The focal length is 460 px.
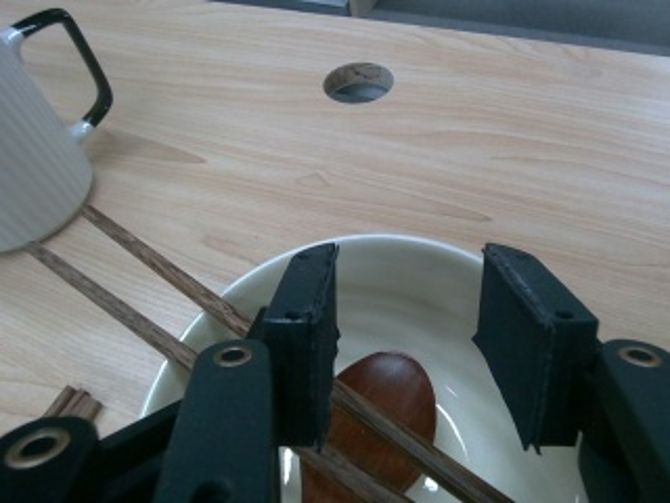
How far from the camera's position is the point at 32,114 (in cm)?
23.7

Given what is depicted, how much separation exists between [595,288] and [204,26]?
1.212 ft

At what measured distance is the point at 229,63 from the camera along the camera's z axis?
0.36 metres

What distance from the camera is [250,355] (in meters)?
0.07

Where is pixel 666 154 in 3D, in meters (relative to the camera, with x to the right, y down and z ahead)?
(0.190, -0.056, 0.244)

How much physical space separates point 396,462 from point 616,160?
212mm

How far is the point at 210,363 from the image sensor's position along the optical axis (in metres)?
0.07

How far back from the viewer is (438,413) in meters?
0.17

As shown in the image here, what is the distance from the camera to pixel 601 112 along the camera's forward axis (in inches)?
10.65

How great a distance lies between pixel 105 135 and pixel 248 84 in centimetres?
10.2

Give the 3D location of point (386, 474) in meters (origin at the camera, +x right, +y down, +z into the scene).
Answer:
(0.016, 0.070, 0.140)

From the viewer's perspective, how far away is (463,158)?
26.3cm

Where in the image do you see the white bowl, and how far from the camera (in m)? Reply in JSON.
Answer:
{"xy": [411, 275], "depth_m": 0.153}

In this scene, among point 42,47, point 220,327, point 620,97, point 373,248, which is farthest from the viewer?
point 42,47

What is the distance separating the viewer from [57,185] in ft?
0.84

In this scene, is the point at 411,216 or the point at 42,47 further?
the point at 42,47

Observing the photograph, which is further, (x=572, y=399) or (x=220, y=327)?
(x=220, y=327)

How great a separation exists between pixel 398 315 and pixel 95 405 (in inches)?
5.30
